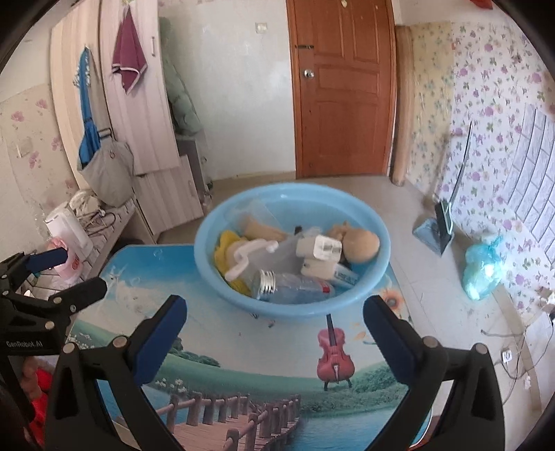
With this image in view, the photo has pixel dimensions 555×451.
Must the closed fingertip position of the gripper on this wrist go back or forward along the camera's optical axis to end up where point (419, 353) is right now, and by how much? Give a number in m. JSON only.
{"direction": "back", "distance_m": 0.075}

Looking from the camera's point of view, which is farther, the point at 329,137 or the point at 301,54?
the point at 329,137

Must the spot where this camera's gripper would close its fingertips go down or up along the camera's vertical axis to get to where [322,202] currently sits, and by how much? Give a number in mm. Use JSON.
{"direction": "up", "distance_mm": 90}

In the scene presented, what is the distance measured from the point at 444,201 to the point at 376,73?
1.075 meters

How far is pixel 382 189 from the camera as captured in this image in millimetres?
1547

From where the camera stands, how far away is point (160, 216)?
107.8 centimetres

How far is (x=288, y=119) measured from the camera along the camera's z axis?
140.5 centimetres

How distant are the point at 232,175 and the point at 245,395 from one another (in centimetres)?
164.1

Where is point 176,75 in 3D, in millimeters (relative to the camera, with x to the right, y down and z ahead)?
(-572, -929, 884)

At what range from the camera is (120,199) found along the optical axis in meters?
0.788

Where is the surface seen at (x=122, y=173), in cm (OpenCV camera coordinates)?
(-69.5, -28.1, 76.6)

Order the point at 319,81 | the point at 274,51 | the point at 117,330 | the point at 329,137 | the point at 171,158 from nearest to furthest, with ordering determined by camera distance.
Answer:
the point at 117,330 < the point at 171,158 < the point at 274,51 < the point at 319,81 < the point at 329,137

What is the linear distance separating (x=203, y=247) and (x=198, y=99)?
1445 millimetres

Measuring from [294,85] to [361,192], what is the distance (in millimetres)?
942

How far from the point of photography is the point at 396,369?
0.062m

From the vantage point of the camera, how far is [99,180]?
67.7 cm

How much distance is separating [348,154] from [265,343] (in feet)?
5.570

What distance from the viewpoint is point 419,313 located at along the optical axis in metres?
0.746

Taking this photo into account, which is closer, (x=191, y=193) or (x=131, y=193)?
(x=131, y=193)

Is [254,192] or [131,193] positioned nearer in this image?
[254,192]

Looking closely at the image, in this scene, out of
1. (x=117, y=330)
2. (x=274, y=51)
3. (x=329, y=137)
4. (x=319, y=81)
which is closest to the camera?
(x=117, y=330)

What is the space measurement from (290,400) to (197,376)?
112 millimetres

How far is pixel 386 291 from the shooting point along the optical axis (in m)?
0.279

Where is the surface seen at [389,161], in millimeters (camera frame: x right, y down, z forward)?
(1019, -658, 1633)

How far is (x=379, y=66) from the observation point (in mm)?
1103

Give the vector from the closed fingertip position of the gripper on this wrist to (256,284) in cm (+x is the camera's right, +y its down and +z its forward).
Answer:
(-1.8, 1.0, 6.6)

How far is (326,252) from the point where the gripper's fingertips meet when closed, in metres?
0.119
